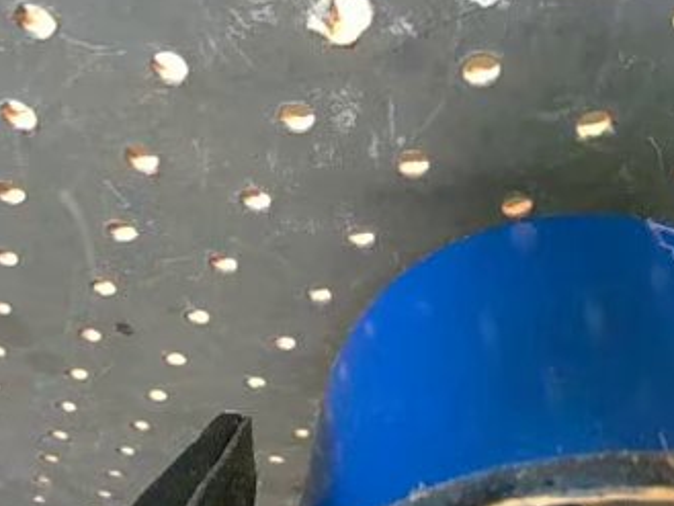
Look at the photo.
From the wrist cam's point of view, where is the blue tape roll located at (623,396) relative to the gripper's aim, horizontally and vertically? I need it in cm.
=> 2.7 cm right, 2.6 cm up.
From the wrist cam's point of view, where is the pegboard located at (11,255) relative to the gripper's aim, horizontally and vertically? I need it in cm.
=> 6.3 cm left, 1.1 cm up.
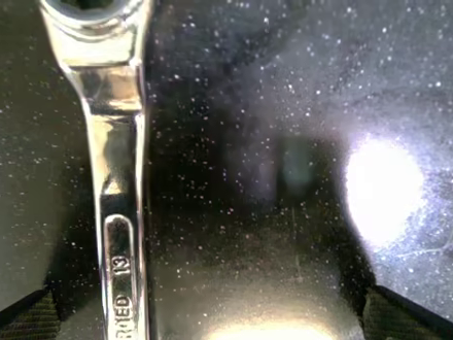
From the wrist cam's point of view, where is the polished steel wrench located at (120,206) relative to the gripper's aim, horizontally and vertically? I need it in cm.
=> 2.0 cm left, 3.3 cm up.
